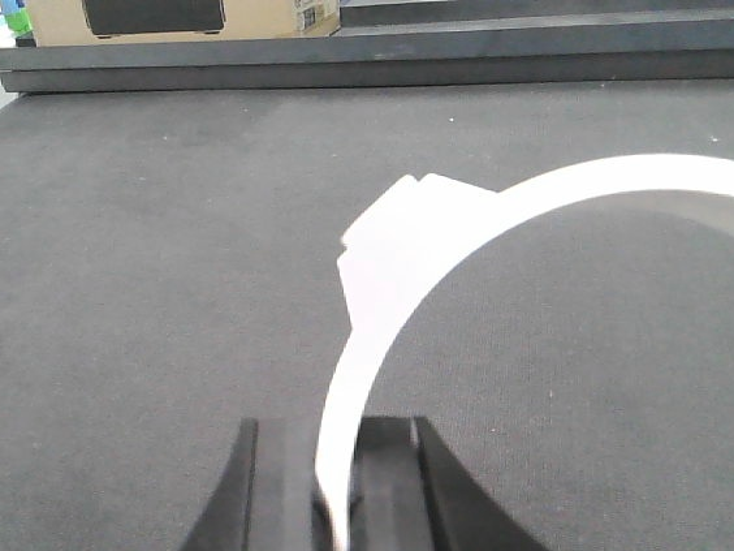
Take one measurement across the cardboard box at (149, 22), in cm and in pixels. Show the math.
Physical size ≈ 49.0 cm
Opposite edges: (33, 22), (337, 22)
Apparent size = 337 - 33 = 304 px
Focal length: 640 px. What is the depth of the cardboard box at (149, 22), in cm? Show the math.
Distance = focal length · physical size / apparent size = 640 · 49.0 / 304 = 103.2 cm
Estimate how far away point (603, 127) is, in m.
0.766
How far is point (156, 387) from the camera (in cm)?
52.9
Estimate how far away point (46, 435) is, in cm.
50.3
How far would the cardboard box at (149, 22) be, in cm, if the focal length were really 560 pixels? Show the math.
Distance = focal length · physical size / apparent size = 560 · 49.0 / 304 = 90.3 cm
